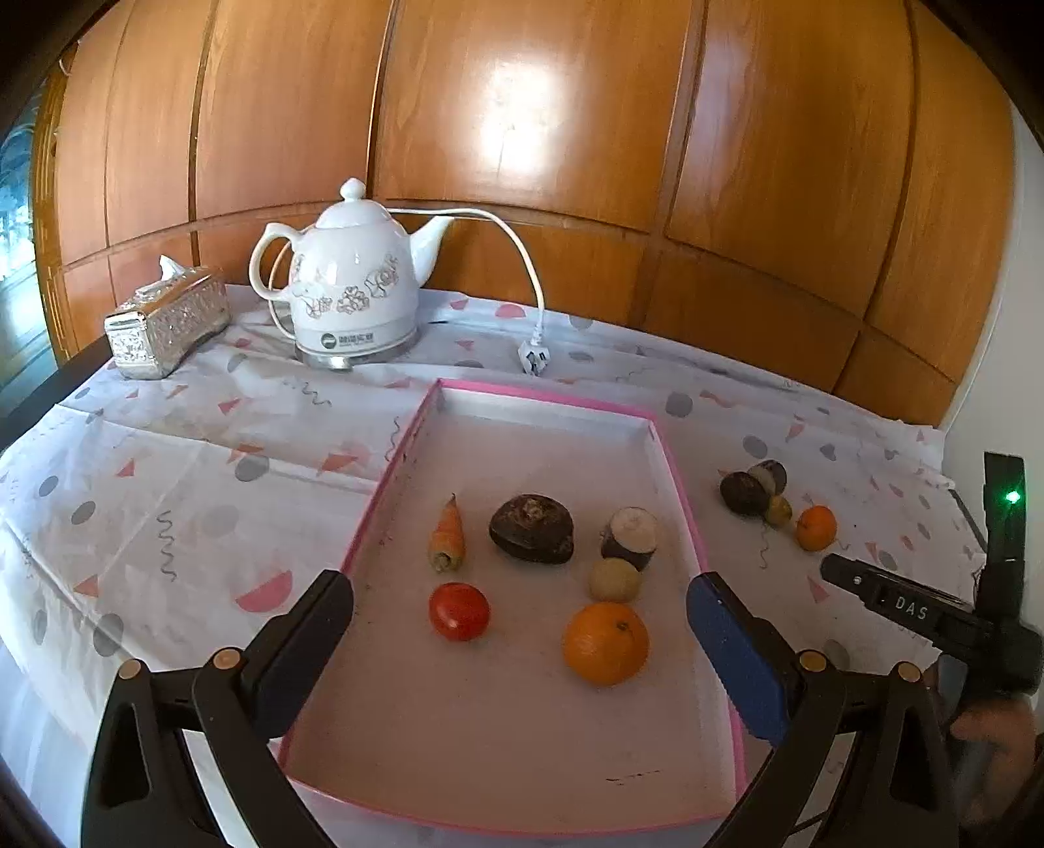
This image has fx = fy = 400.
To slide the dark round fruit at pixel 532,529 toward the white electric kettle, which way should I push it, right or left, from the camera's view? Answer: left
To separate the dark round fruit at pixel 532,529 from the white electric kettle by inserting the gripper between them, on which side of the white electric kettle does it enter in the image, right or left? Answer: right
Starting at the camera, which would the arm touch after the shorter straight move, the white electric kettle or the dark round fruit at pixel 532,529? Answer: the dark round fruit
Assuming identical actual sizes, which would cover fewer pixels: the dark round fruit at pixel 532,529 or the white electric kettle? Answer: the white electric kettle
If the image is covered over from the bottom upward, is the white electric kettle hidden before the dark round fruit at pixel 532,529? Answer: no
